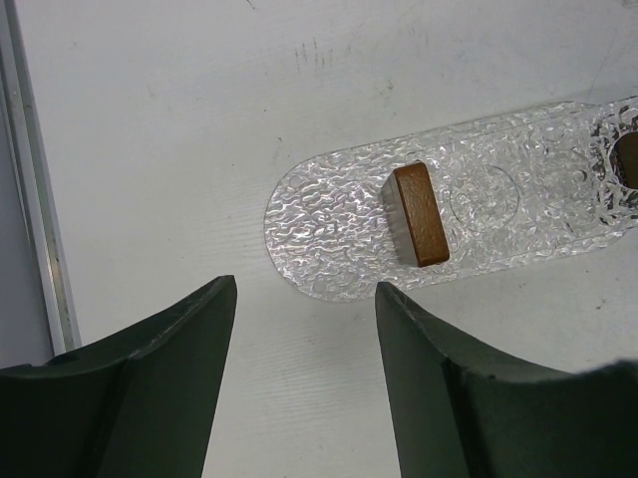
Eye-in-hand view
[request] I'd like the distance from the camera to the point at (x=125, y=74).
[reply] 31.6 cm from the camera.
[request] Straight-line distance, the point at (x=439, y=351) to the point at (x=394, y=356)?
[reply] Close to 3.4 cm.
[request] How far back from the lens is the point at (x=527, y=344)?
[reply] Close to 29.8 cm.
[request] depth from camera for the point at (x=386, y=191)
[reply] It's about 29.7 cm away.
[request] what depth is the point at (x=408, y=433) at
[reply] 9.5 cm, roughly.
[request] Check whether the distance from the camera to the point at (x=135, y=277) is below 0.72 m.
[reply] Yes
